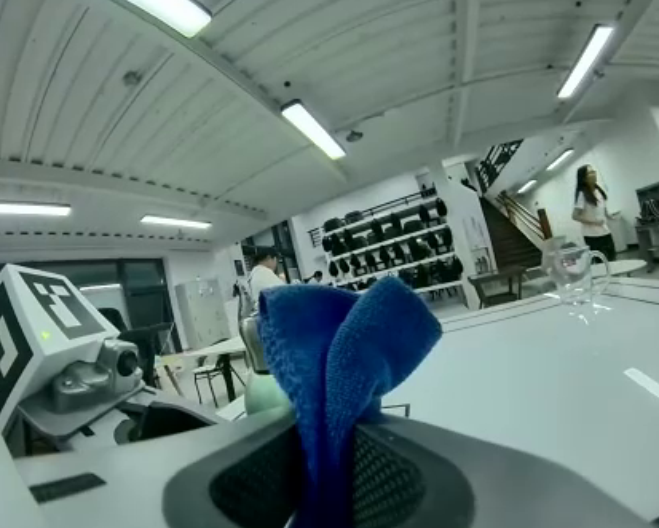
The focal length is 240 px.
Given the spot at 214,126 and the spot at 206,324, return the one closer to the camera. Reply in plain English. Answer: Between the spot at 214,126 and the spot at 206,324, the one closer to the camera is the spot at 214,126.
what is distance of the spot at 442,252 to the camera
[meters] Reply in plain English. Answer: Looking through the camera, the spot at 442,252 is about 3.23m away.
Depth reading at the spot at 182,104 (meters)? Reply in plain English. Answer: In camera coordinates, the spot at 182,104 has a depth of 1.78m.
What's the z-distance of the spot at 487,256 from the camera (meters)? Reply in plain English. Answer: The distance from the camera to the spot at 487,256 comes out to 4.87m.
